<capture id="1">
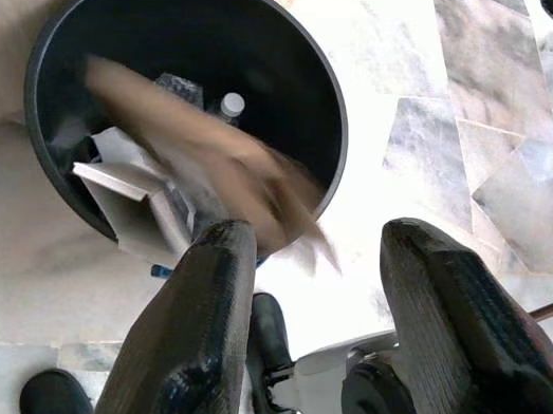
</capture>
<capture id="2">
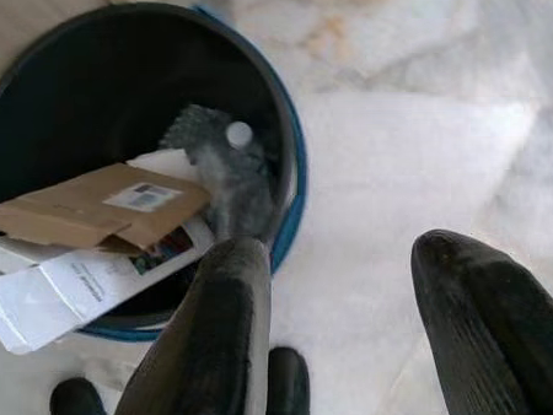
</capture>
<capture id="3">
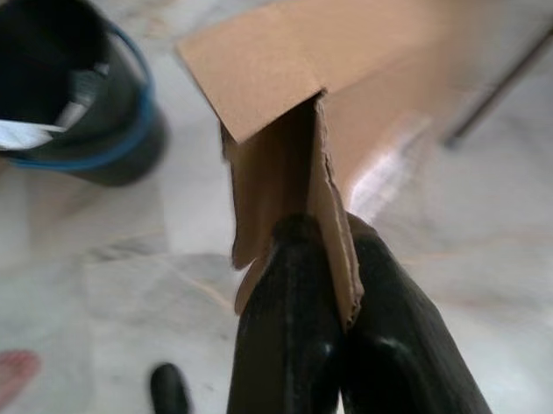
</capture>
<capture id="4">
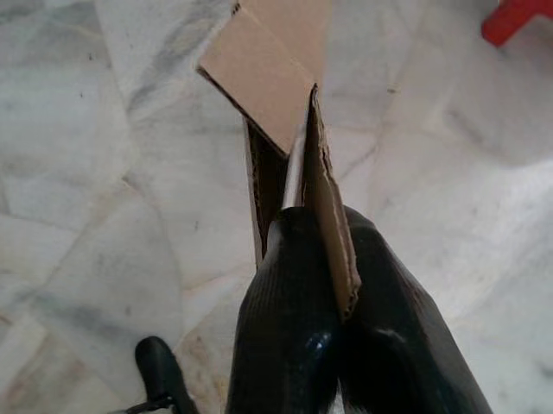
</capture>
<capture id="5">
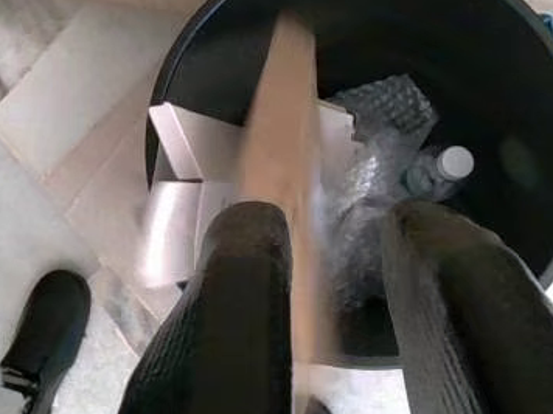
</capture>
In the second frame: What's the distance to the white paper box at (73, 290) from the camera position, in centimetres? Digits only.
42.0
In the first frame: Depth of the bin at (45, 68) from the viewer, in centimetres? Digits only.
35.6
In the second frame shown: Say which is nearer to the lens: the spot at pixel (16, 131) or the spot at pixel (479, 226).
spot at pixel (16, 131)
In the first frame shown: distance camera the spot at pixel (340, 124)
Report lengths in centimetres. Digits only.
44.2
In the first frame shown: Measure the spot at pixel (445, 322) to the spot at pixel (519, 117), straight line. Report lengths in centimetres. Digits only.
107.2
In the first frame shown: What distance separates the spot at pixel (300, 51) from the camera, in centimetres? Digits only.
46.8
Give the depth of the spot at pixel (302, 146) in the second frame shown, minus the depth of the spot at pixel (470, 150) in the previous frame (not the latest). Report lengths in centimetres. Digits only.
-14.1
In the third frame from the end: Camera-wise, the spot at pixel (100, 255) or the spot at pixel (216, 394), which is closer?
spot at pixel (216, 394)
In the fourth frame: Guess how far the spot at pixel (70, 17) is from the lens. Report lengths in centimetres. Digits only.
88.8
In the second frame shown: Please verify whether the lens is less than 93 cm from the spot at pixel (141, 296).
Yes
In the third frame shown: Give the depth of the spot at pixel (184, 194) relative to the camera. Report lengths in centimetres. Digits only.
80.1
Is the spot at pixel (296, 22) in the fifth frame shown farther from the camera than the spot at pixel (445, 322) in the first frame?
Yes
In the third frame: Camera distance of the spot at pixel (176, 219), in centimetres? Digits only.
78.9
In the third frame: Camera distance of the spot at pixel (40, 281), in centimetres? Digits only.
81.5
